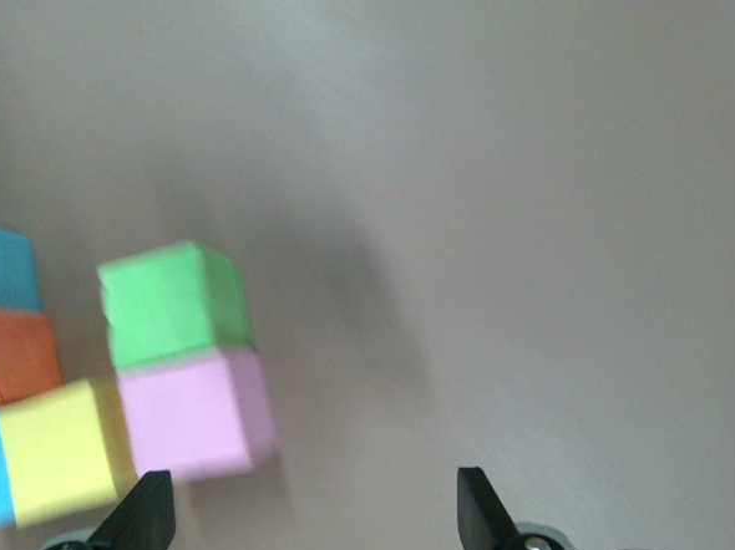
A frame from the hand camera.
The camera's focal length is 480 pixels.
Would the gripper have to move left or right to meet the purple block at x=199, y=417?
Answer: To grasp the purple block at x=199, y=417, the jaws have to slide left.
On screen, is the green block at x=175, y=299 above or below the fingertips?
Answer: In the camera image, the green block at x=175, y=299 is above the fingertips.
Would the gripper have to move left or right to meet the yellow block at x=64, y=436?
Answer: To grasp the yellow block at x=64, y=436, the jaws have to slide left.
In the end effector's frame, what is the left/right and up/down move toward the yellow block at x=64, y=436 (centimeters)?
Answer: In gripper coordinates, pointing the fingers straight at the yellow block at x=64, y=436 calls for a shift of 14.2 cm left and 2.4 cm down.
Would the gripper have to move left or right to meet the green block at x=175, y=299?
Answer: To grasp the green block at x=175, y=299, the jaws have to slide left.
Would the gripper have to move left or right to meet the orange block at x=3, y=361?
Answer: To grasp the orange block at x=3, y=361, the jaws have to slide left.
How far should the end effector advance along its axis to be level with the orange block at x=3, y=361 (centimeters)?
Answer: The forward distance from the fingertips along the gripper's pointing direction to the orange block at x=3, y=361 is 12.9 cm.
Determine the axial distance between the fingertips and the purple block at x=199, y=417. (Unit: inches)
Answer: The gripper's remaining advance to be level with the purple block at x=199, y=417 is 3.2 in.
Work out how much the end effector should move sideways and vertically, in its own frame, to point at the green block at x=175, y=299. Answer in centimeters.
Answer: The in-plane displacement from the gripper axis to the green block at x=175, y=299 amounts to 7.8 cm left and 5.0 cm up.
